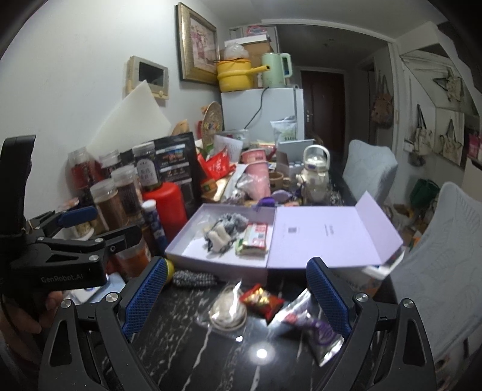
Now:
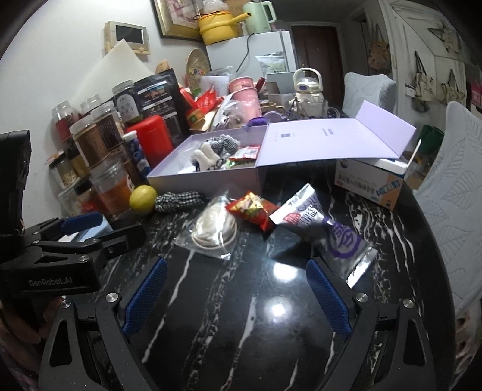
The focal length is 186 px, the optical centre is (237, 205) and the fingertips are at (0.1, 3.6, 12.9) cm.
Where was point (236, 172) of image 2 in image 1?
[249, 268]
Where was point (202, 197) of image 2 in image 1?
[216, 279]
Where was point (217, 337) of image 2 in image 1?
out of view
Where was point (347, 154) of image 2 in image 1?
[342, 263]
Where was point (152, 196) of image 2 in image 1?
[170, 270]
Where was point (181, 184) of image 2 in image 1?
[198, 266]
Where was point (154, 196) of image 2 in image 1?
[172, 270]
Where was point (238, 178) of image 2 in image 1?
[250, 272]
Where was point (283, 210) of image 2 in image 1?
[284, 311]
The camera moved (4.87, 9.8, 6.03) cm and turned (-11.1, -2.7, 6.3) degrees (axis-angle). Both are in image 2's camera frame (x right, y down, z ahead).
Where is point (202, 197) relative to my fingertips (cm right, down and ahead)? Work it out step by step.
Match in image 1: (216, 279)
Lens distortion: too large to triangulate
Depth ≈ 32.3 cm
Right of the camera = (x - centre x) · depth / focal length = (202 - 237) · 32.3 / 186 = -6.1 cm
Down from the camera = (y - centre y) · depth / focal length = (197 - 205) · 32.3 / 186 = -1.4 cm
Offset = (right, down, depth) - fingertips = (-6.1, -1.4, 32.3) - (0.1, 3.6, 12.9) = (-6.2, -5.0, 19.4) cm
Between the fingers? no
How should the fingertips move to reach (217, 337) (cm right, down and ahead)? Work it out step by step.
Match in image 1: out of view, so can't triangulate
Depth ≈ 15.0 cm
Right of the camera ≈ -1.9 cm
Down from the camera ≈ 13.3 cm
Offset = (right, down, depth) - fingertips = (-1.9, 13.3, 15.0) - (0.1, 3.6, 12.9) = (-2.0, 9.7, 2.1) cm
Between the fingers? no
